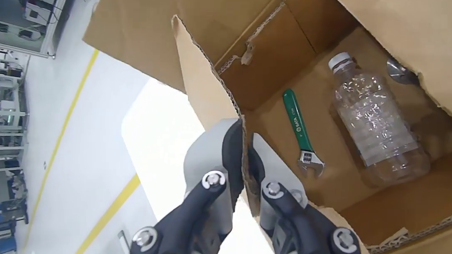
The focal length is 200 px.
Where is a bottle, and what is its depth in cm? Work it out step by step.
Pixel: (393, 157)
Edge pixels: (341, 53), (405, 181)
Size in the image = sqrt((405 - 341)^2 + (181 - 53)^2) = 143 px
Actual size: about 18.7 cm
Distance from the camera = focal length * actual size / size in the image = 200 * 18.7 / 143 = 26.2 cm
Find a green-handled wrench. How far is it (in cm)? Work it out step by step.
Pixel: (308, 158)
Edge pixels: (282, 96), (316, 177)
Size in the image = sqrt((316 - 282)^2 + (177 - 96)^2) = 88 px
Actual size: about 14.6 cm
Distance from the camera = focal length * actual size / size in the image = 200 * 14.6 / 88 = 33.2 cm
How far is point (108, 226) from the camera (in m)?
1.891
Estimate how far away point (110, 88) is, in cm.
181.9
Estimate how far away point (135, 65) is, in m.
0.209
